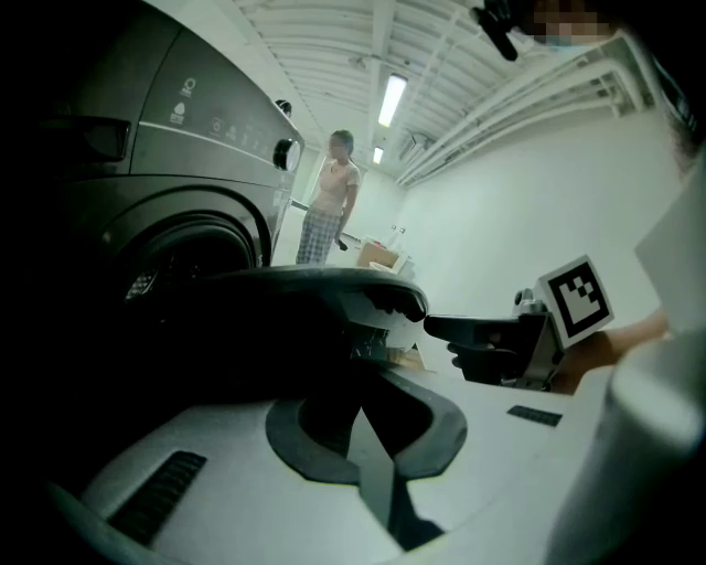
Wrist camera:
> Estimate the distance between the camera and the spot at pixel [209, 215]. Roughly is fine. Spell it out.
Seven inches
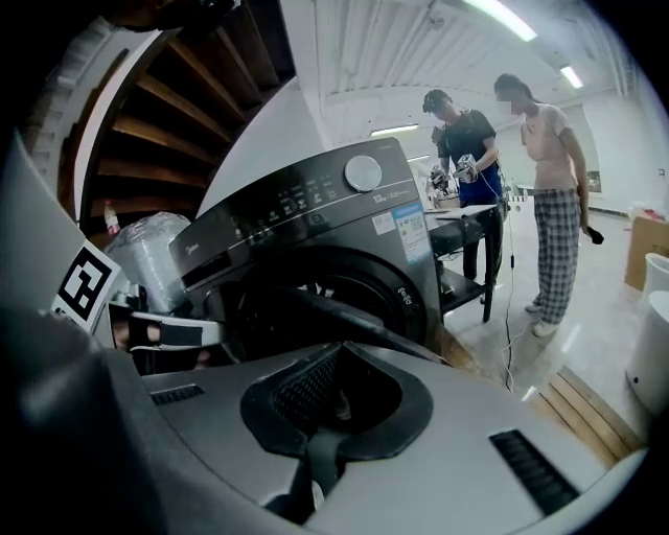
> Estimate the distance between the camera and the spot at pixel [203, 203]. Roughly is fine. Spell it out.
Fifty-three inches
